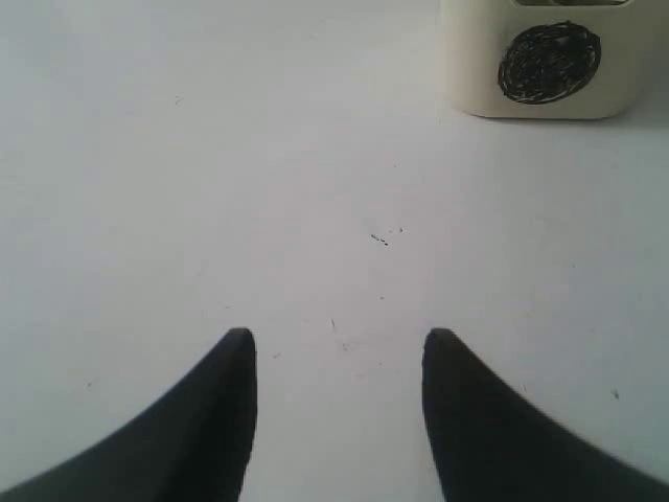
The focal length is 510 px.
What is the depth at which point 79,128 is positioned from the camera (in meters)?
0.452

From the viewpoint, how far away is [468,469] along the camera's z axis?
0.100m

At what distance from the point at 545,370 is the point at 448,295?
0.206ft

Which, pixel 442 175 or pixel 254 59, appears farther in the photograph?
pixel 254 59

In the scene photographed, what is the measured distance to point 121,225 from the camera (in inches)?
13.96

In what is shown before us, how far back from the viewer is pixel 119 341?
28.7 cm

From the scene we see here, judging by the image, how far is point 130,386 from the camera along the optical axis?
267 millimetres

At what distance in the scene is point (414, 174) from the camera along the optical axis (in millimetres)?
376

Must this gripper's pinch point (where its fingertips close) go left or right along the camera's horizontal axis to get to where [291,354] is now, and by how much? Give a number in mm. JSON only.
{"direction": "left", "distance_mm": 24}

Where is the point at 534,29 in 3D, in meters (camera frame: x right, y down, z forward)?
(0.136, -0.133, 0.349)

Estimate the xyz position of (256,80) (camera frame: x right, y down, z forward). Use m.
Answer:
(-0.074, -0.143, 0.500)

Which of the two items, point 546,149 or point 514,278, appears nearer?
point 514,278

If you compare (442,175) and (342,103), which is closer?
(442,175)

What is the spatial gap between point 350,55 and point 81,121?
0.861 ft

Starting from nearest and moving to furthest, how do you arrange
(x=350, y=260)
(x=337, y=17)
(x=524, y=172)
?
(x=350, y=260) < (x=524, y=172) < (x=337, y=17)

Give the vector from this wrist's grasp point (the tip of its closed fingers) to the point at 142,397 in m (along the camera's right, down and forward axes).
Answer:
(-0.098, 0.054, 0.143)

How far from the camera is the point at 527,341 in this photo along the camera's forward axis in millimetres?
268

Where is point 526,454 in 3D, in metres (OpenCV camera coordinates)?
(0.027, 0.031, 0.072)

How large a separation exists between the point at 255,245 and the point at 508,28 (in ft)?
0.734

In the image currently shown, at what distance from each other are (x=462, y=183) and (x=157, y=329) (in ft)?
0.731

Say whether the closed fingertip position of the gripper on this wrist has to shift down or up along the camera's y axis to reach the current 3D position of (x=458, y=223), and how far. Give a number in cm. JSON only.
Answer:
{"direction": "up", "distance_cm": 3.5}

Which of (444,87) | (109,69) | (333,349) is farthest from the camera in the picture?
(109,69)

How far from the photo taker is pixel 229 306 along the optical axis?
29.8 cm

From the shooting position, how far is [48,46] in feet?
1.918

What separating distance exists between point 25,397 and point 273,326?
13.0cm

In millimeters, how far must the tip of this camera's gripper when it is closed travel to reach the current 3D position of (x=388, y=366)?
152

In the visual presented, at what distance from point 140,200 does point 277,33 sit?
29.2 cm
